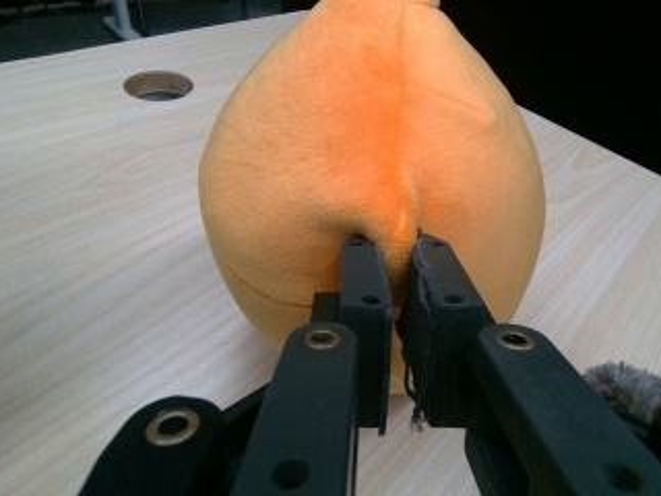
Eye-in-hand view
sensor-to-spot at column 352, row 327 distance (millimeters): 78
viewer distance to the spot at column 69, row 348 (millimeters): 186
the orange plush at column 370, row 156–the spot at column 610, row 253 distance (millimeters): 244
